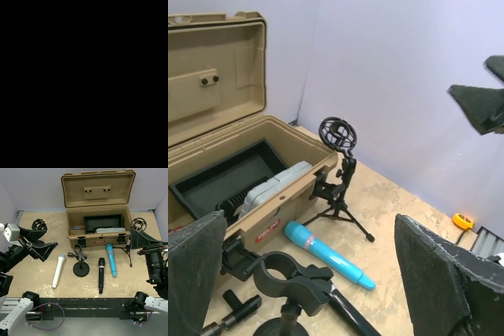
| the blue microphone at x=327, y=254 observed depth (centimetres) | 66 |
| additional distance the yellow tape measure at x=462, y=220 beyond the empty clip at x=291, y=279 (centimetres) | 51 |
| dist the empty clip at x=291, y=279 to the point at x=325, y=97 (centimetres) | 79 |
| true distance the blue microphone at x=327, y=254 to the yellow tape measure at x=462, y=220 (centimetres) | 44 |
